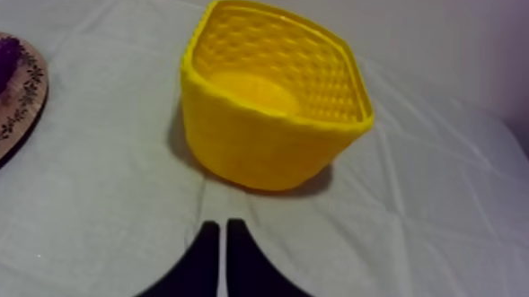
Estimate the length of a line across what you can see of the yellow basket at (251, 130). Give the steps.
Actual span ≈ 15.8 cm
Edges: (182, 64), (357, 137)
Span in pixels = √((357 − 182)² + (137 − 64)²) = 190 px
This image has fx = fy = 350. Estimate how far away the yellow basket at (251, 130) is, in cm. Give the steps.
Depth = focal length × actual span / span in pixels = 350 × 15.8 / 190 = 29.1 cm
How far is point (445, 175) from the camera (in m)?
0.46
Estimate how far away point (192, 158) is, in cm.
35.2
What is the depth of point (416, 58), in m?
0.64
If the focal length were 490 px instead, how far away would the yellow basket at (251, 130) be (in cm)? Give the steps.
Depth = focal length × actual span / span in pixels = 490 × 15.8 / 190 = 40.7 cm
